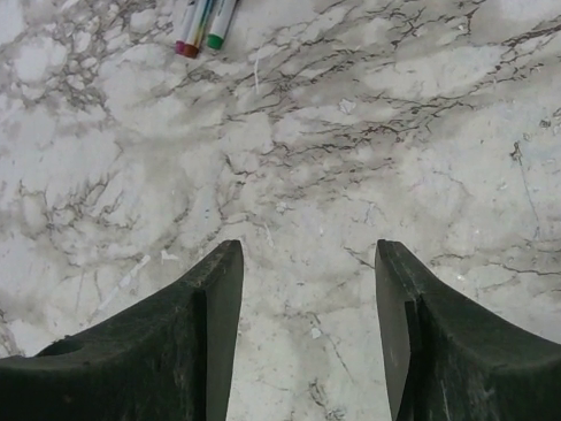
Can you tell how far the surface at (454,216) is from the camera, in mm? 222 millimetres
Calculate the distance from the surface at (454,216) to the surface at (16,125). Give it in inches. 18.9 inches
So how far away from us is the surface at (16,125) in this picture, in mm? 538 millimetres
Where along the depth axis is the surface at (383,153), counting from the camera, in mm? 254 millimetres
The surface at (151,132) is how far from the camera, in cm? 38.7 centimetres
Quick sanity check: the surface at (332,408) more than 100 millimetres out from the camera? yes
